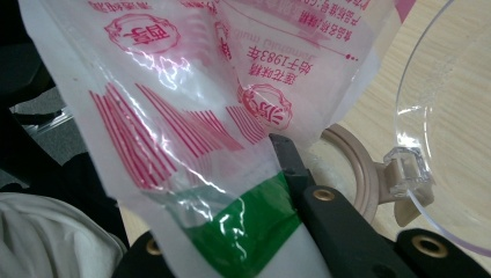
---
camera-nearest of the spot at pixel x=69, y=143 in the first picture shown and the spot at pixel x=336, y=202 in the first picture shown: spot at pixel x=336, y=202 in the first picture shown
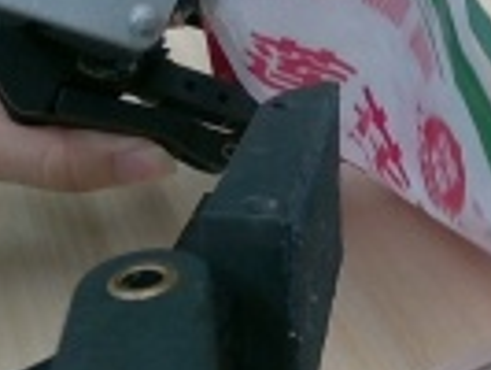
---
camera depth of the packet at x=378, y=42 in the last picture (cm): 16.9
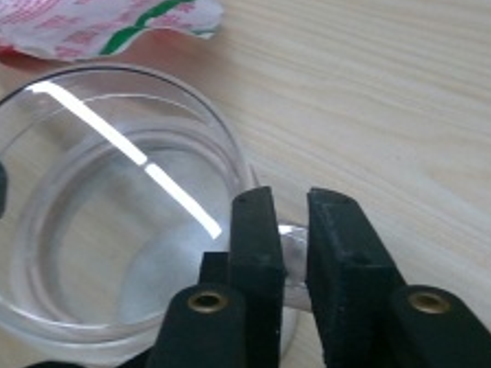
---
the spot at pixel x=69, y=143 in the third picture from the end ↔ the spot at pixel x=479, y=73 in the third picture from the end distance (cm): 147.5
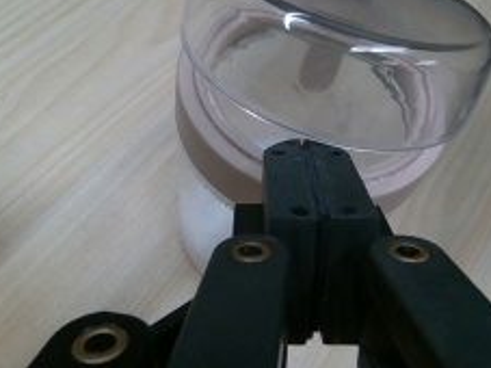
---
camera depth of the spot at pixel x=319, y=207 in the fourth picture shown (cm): 8.7
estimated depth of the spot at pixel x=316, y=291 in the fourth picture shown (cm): 8.6
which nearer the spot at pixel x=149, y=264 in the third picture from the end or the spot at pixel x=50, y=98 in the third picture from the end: spot at pixel x=149, y=264 in the third picture from the end
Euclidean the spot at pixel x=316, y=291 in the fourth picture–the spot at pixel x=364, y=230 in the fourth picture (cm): 1.4
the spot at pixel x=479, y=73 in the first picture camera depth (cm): 24.1
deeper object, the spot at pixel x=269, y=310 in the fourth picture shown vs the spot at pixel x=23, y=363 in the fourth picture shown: spot at pixel x=23, y=363 in the fourth picture shown
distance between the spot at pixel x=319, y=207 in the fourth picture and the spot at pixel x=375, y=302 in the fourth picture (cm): 2.1
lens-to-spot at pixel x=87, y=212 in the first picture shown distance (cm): 33.7
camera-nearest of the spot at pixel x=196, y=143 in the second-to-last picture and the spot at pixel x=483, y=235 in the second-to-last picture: spot at pixel x=196, y=143 in the second-to-last picture
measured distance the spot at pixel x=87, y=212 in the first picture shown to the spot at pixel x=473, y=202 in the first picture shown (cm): 41.5
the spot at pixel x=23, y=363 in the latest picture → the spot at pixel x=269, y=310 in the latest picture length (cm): 14.7
